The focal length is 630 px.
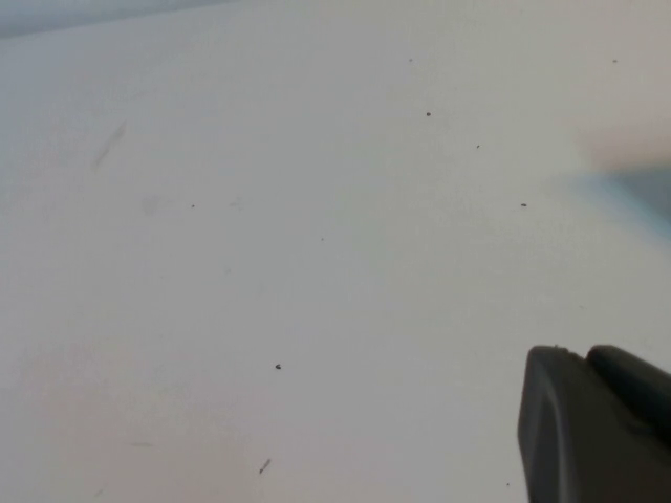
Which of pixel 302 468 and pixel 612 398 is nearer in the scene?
pixel 612 398

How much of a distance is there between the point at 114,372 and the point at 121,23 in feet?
1.519

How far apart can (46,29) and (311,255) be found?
0.485 m

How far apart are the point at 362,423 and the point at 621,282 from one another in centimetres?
14.4

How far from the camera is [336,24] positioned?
585 millimetres

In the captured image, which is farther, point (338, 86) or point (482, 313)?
point (338, 86)

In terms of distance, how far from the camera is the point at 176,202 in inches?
16.04

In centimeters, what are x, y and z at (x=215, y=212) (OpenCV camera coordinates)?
(-7.2, -3.3, 39.5)

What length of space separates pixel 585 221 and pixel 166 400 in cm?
23.4

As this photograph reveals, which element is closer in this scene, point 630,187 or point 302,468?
point 302,468

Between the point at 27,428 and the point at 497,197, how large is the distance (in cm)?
27.2

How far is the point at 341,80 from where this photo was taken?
0.504 m

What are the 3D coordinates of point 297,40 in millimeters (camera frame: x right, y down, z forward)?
(-31, -201, 570)

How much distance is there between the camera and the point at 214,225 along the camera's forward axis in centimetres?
38.5

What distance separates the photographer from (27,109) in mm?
529

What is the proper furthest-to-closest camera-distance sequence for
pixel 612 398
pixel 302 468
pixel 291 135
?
pixel 291 135
pixel 302 468
pixel 612 398

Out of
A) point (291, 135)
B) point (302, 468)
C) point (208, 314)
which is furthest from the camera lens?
point (291, 135)

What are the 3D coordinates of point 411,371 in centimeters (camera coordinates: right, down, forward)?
(3.6, 4.8, 28.7)

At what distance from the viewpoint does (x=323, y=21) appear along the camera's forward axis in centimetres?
59.5

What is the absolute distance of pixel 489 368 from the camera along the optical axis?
282mm

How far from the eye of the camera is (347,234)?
363 millimetres

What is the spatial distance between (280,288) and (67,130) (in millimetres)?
264

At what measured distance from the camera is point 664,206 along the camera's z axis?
345 millimetres
